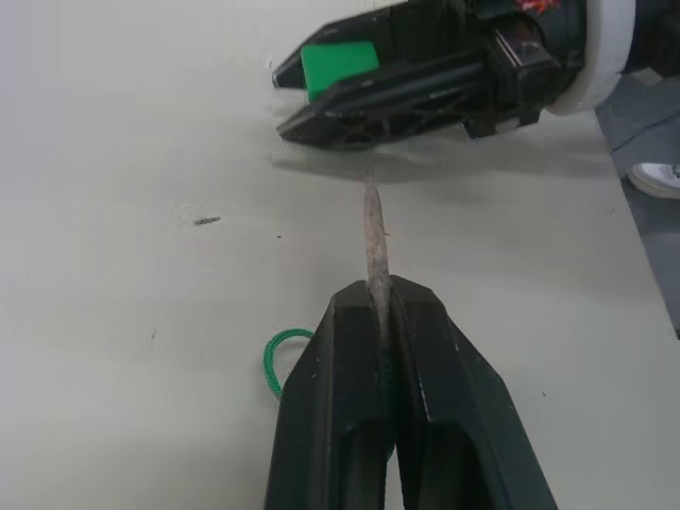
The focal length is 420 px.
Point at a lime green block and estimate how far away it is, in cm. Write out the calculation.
Position in the image: (329, 64)
Opposite edges: (303, 73), (377, 58)
Apparent size = sqrt((377 - 303)**2 + (73 - 58)**2) = 76 px
True size ~ 2.9 cm
Depth = focal length * true size / apparent size = 420 * 2.9 / 76 = 16.0 cm
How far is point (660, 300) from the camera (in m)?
0.145
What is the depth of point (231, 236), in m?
0.145
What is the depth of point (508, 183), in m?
0.171
